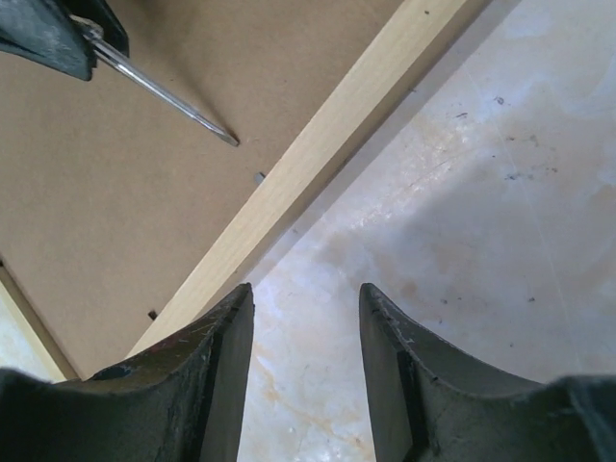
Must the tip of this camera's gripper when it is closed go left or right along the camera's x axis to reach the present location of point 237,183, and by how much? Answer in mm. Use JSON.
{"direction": "left", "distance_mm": 30}

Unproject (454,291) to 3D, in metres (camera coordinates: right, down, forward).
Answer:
(0.053, 0.022, 0.149)

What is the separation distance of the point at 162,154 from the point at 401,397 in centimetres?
16.1

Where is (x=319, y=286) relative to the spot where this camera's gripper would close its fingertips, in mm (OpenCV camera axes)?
(5, 2, 27)

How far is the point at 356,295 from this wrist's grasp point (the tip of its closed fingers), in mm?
28

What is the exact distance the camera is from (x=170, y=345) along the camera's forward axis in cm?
9.0

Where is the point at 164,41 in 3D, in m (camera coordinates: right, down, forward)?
(-0.062, -0.082, 0.182)

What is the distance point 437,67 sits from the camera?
0.136 metres

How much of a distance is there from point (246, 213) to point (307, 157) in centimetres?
3.7

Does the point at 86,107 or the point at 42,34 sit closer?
the point at 42,34

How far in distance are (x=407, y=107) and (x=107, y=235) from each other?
0.565 ft

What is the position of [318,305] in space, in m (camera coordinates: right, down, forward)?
(0.004, 0.032, 0.178)

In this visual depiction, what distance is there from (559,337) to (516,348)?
0.014 meters

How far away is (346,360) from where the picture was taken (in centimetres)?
17.8

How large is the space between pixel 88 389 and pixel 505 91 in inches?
5.28

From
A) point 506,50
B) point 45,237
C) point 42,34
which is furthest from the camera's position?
point 45,237

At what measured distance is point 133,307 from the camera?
0.229m

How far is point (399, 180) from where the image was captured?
5.91 inches

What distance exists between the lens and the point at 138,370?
73mm

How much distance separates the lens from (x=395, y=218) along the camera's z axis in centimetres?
15.4

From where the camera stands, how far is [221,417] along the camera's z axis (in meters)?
0.092

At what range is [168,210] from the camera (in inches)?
7.90

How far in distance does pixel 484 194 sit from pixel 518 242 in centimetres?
1.9

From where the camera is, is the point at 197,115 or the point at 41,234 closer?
the point at 197,115

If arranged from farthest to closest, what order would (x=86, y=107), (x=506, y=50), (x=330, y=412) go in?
(x=86, y=107)
(x=330, y=412)
(x=506, y=50)

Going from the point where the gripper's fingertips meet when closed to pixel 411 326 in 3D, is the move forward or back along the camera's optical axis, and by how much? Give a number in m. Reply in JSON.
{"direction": "back", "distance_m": 0.048}

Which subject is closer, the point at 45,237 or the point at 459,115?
the point at 459,115
